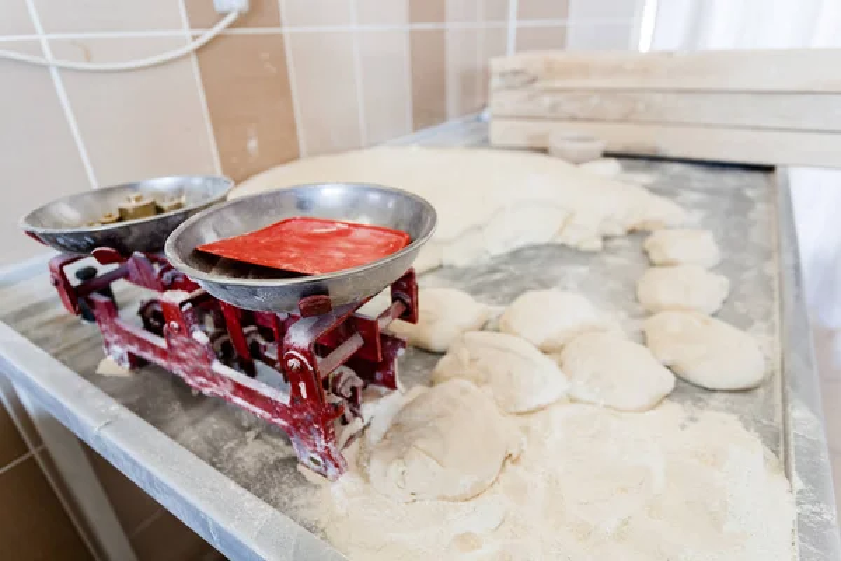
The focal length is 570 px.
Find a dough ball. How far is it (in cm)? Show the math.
Location: (442, 446)
Edges: (372, 483), (501, 415)
Size in the image = √((501 - 372)² + (483 - 415)²) = 146 px
Physical size ≈ 13.5 cm
Distance = focal length × physical size / size in the image = 570 × 13.5 / 146 = 52.7 cm
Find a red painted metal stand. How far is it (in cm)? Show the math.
Location: (248, 347)
Edges: (52, 282), (394, 386)
Size in the image = √((394 - 52)² + (386 - 282)²) = 357 px
Physical size ≈ 34.1 cm
Distance = focal length × physical size / size in the image = 570 × 34.1 / 357 = 54.4 cm
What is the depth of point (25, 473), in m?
0.80
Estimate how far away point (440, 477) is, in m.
0.51
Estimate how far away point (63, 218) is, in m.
0.63
